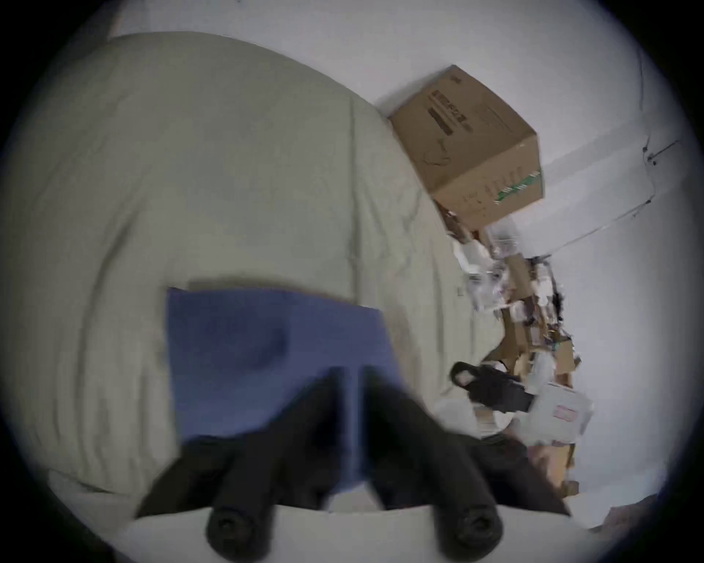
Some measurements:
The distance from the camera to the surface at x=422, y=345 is 34 cm.
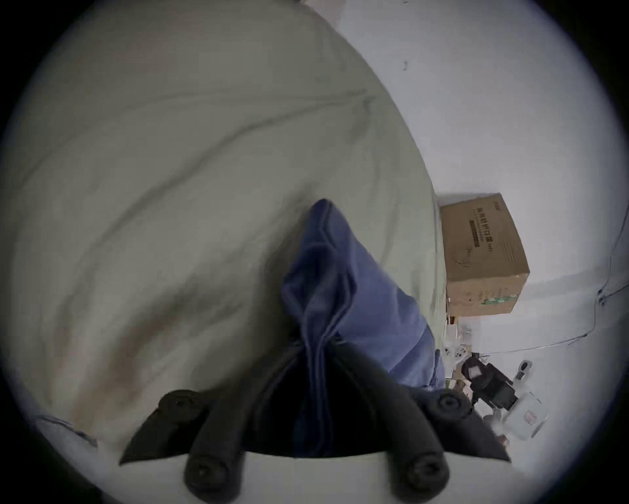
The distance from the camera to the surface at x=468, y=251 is 80 cm.
